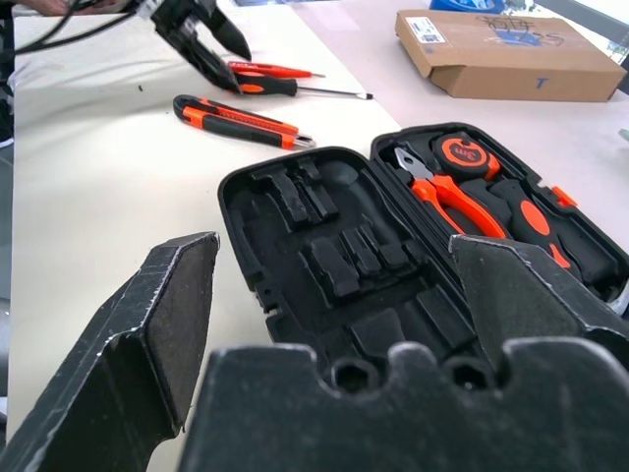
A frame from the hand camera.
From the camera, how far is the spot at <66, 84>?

Approximately 42.5 centimeters.

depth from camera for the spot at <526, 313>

Approximately 6.9 centimeters.

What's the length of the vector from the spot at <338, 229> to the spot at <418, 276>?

Approximately 7.3 centimeters.

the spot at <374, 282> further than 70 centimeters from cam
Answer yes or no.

No.

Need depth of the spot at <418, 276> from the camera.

Approximately 29.5 centimeters.

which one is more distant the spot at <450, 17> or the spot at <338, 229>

The spot at <450, 17>.

